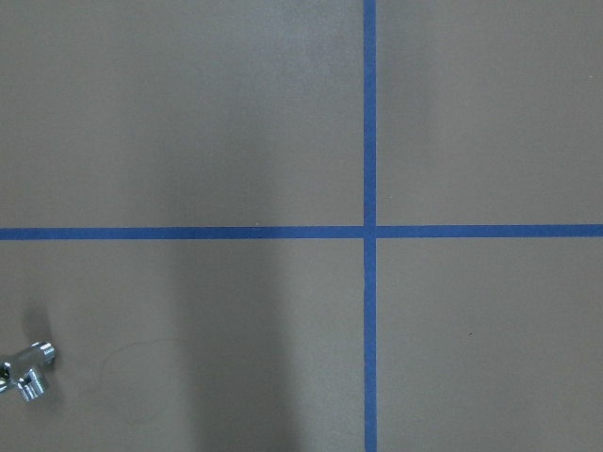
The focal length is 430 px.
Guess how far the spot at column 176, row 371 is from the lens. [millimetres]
roughly 368 millimetres
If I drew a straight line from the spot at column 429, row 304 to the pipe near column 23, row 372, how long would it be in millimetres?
roughly 321 millimetres
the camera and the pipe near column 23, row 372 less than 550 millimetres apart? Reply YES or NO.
YES
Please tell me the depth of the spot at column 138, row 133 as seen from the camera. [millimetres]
roughly 363 millimetres
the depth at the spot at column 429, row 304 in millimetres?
roughly 358 millimetres
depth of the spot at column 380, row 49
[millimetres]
roughly 354 millimetres
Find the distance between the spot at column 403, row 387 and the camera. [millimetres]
roughly 360 millimetres
